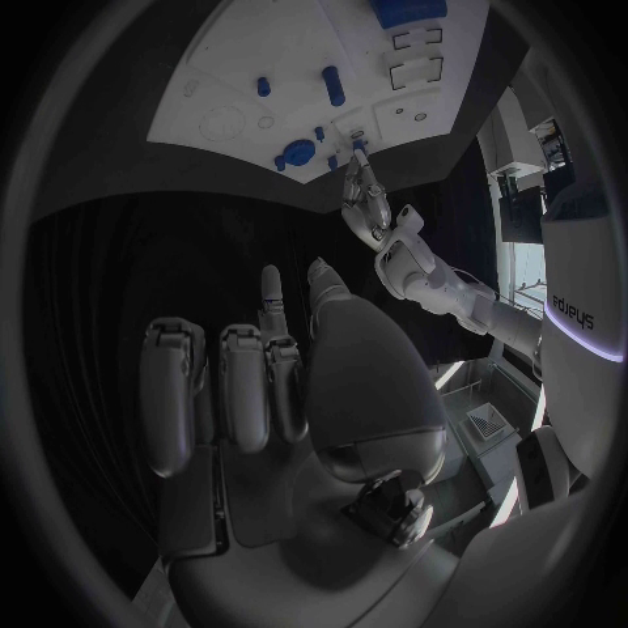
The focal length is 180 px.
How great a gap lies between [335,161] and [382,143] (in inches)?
4.30

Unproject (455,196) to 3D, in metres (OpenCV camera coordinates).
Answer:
(1.125, -0.718, 0.966)

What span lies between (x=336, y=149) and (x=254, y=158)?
0.518ft

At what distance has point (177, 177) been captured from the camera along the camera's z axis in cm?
22.2

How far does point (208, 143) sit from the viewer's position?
18.5 centimetres

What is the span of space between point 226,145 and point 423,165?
549mm

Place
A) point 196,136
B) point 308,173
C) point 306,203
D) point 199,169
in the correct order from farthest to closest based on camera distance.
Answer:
point 306,203
point 308,173
point 199,169
point 196,136

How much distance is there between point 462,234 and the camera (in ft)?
3.28

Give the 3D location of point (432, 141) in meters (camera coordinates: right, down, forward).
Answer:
(0.287, -0.322, 0.278)

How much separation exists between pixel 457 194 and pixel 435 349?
1018mm

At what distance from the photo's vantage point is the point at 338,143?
283 millimetres

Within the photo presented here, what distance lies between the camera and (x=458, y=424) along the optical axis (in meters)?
2.04

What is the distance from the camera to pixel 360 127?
0.763 ft

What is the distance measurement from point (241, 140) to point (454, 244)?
4.776ft

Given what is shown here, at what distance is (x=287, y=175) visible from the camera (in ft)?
1.22

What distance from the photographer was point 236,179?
1.037ft

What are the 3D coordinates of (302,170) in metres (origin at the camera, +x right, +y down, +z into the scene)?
(-0.017, -0.269, 0.364)

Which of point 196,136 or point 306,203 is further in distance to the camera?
point 306,203

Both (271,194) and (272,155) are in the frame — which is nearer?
(272,155)

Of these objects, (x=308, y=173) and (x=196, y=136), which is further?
(x=308, y=173)

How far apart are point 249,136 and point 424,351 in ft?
4.92

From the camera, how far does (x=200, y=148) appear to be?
0.19m

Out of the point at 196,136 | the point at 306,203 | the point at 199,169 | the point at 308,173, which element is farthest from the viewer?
the point at 306,203
